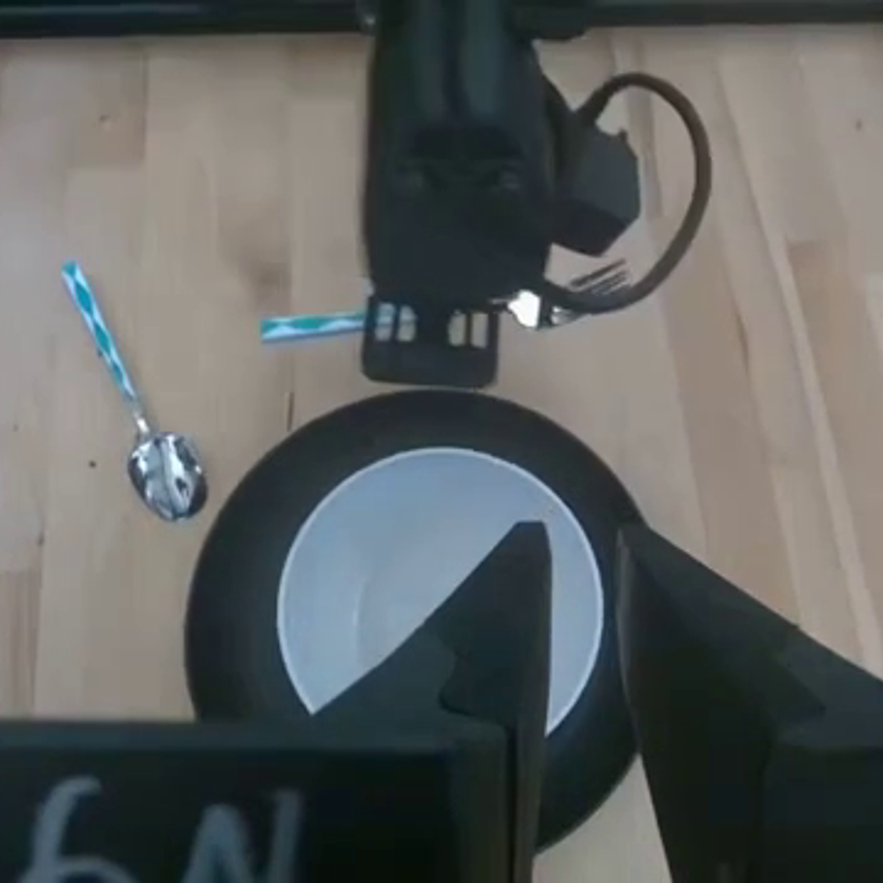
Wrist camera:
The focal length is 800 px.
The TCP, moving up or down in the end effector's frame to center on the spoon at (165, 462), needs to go 0.12 m down.
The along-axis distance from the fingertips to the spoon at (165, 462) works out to 0.33 m.
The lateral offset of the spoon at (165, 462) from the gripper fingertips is 0.21 m to the left.
